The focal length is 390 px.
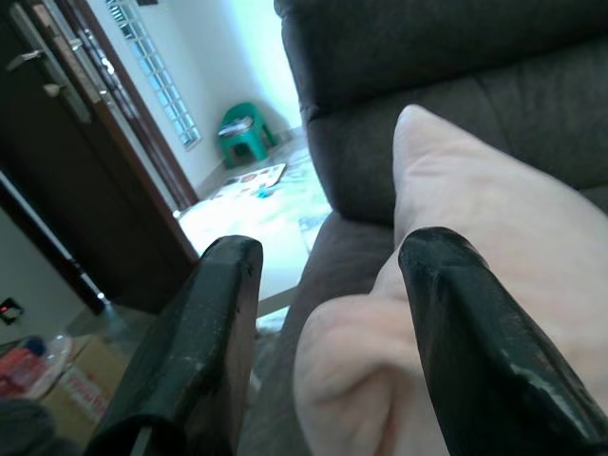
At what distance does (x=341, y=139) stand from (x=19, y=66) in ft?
3.097

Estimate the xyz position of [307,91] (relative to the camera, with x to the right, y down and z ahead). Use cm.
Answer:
(0.3, -21.7, 62.3)

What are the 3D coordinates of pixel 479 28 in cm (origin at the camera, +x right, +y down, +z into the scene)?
(23.0, -26.0, 50.5)

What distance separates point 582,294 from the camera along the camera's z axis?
0.643 ft

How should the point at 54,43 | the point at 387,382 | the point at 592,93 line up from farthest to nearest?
the point at 54,43 > the point at 592,93 > the point at 387,382

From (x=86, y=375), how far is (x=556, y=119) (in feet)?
3.474

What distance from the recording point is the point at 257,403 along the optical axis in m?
0.405

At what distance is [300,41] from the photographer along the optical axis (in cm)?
58.9

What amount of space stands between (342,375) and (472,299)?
97 millimetres

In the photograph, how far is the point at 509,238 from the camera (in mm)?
232

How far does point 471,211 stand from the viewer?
0.265 meters

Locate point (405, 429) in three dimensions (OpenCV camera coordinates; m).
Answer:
(0.040, 0.081, 0.151)

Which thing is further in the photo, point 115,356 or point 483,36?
point 115,356

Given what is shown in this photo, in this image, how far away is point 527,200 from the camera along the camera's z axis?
27.9cm

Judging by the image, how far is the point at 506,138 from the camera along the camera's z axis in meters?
0.533

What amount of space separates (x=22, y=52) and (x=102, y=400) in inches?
34.72

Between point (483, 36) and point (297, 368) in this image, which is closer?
point (297, 368)

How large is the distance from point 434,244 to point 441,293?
1.7 cm

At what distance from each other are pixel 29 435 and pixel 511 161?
0.708m

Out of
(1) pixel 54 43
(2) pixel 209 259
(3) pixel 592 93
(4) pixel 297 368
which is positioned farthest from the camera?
(1) pixel 54 43

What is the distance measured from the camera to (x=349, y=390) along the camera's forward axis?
15.1cm

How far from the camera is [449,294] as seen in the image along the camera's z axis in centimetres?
7.2

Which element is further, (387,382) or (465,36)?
(465,36)
